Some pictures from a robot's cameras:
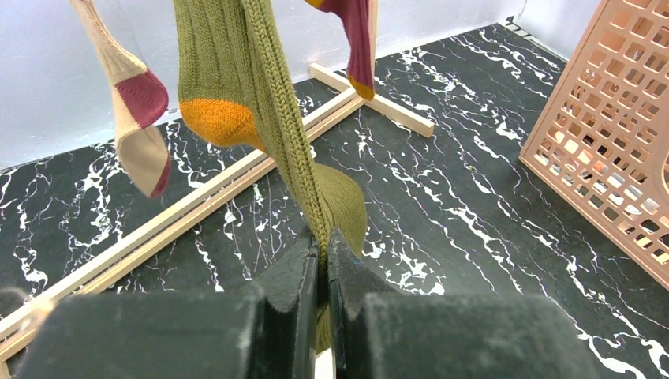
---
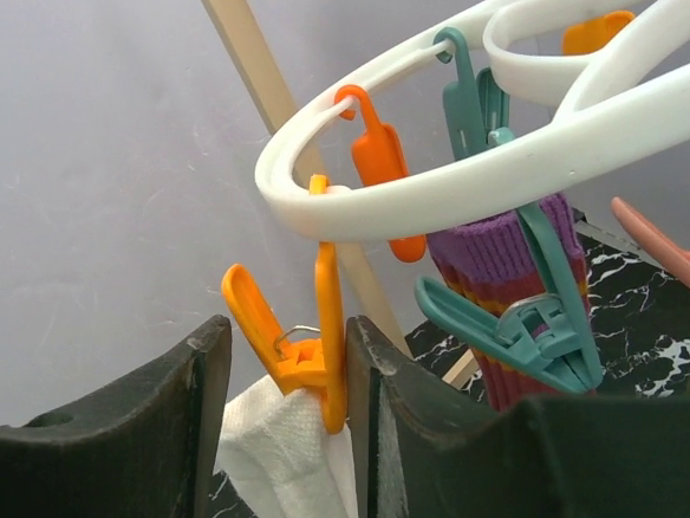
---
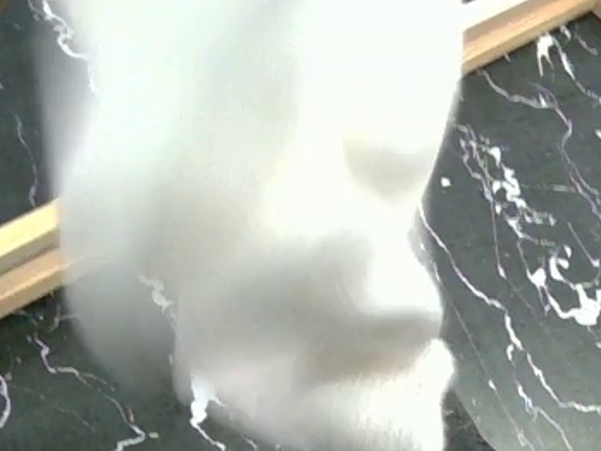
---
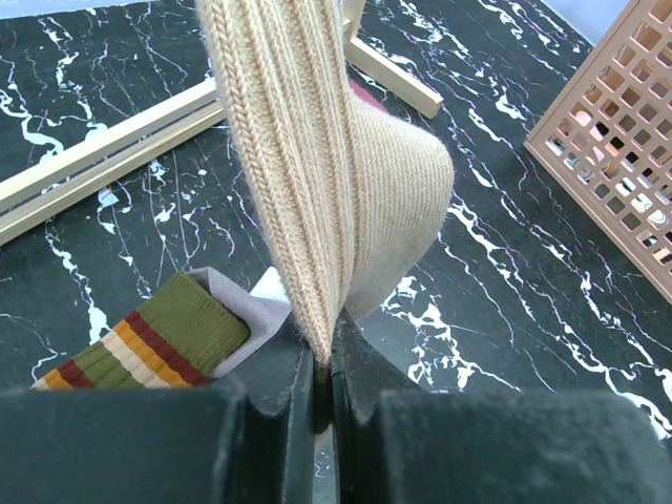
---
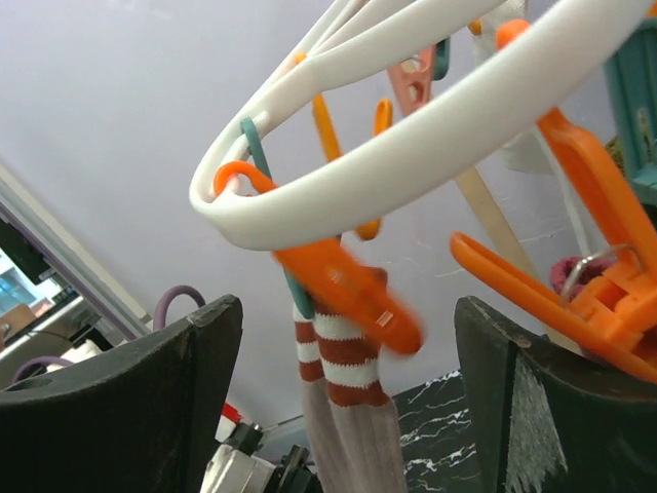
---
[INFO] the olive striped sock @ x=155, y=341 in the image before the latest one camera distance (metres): 0.288
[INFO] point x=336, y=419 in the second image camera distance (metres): 0.149
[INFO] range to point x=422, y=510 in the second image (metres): 0.058
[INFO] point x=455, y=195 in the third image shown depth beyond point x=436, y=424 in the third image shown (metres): 0.304
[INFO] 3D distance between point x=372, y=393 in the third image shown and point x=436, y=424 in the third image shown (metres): 0.010
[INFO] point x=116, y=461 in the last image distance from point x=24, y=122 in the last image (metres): 0.849
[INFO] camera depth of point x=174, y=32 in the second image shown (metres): 0.457
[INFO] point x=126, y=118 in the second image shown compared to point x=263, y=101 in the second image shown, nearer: point x=263, y=101 in the second image shown
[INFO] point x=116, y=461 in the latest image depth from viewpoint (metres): 0.078
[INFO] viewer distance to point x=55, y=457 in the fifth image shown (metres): 0.064
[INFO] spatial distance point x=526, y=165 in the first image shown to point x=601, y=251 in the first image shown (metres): 0.146
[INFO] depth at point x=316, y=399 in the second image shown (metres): 0.150
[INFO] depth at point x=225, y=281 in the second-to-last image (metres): 0.312
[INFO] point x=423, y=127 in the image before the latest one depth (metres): 0.488
